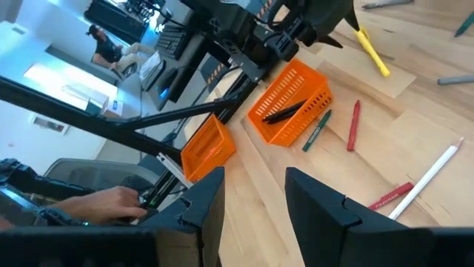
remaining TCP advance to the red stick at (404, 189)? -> 16.1 cm
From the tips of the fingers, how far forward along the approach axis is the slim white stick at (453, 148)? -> 16.0 cm
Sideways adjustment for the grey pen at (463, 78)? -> 27.5 cm to the right
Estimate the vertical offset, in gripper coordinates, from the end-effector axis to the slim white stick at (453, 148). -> 5.7 cm down
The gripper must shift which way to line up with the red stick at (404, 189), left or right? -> Right
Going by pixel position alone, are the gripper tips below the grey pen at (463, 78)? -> Yes
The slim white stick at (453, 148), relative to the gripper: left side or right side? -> Right
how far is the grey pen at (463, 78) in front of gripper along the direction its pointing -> 20.8 cm
